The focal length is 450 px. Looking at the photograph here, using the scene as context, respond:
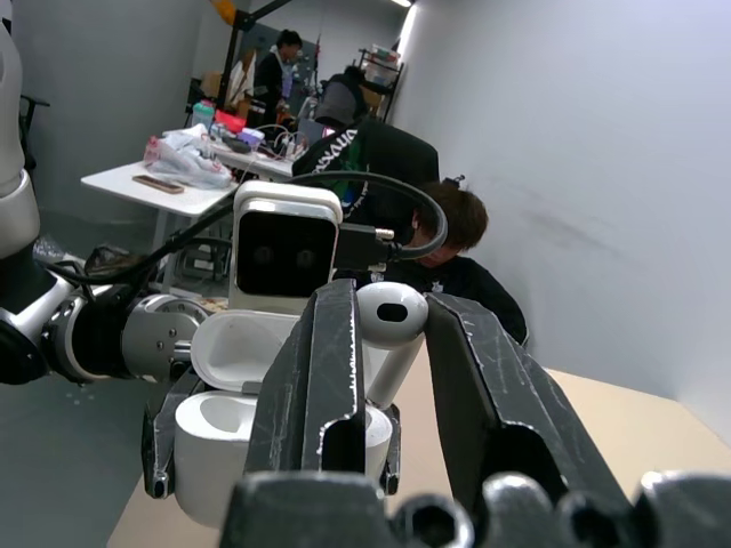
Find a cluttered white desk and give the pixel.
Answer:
(120, 180)

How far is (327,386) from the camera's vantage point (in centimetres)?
6.2

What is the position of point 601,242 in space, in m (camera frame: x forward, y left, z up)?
(1.026, -0.551, 0.068)

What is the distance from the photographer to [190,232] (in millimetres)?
261

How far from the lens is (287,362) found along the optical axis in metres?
0.069

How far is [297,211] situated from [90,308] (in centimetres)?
18.9

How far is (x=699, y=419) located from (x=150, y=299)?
2.719 feet

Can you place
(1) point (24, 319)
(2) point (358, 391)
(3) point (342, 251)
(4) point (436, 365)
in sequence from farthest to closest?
1. (1) point (24, 319)
2. (3) point (342, 251)
3. (4) point (436, 365)
4. (2) point (358, 391)

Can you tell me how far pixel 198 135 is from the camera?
168.9 cm

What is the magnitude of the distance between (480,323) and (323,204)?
0.384ft

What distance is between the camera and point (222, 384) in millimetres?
153

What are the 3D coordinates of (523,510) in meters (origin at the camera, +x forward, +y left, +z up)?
(0.048, -0.017, -0.025)

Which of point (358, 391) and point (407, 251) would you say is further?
point (407, 251)

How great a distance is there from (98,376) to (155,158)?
1407 millimetres

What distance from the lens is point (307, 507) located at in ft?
0.145

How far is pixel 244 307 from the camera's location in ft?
0.637

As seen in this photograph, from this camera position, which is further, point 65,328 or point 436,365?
point 65,328

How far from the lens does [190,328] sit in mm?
269
